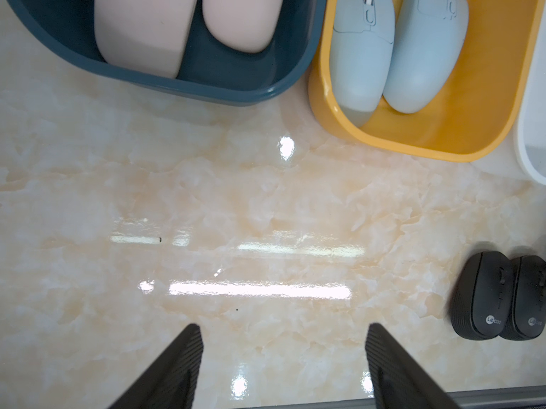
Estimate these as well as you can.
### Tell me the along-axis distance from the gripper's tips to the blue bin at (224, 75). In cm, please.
15.6 centimeters

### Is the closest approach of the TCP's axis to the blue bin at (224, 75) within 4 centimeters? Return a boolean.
false

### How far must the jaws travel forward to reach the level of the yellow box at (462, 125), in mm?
159 millimeters

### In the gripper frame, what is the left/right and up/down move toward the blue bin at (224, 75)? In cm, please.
left by 5.1 centimeters, up by 8.8 centimeters

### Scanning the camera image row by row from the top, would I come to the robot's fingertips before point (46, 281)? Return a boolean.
false

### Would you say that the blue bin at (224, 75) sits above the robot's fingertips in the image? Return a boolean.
true

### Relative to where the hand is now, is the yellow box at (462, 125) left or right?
right

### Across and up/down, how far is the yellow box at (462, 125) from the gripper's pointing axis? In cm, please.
right by 15.9 centimeters, up by 5.1 centimeters

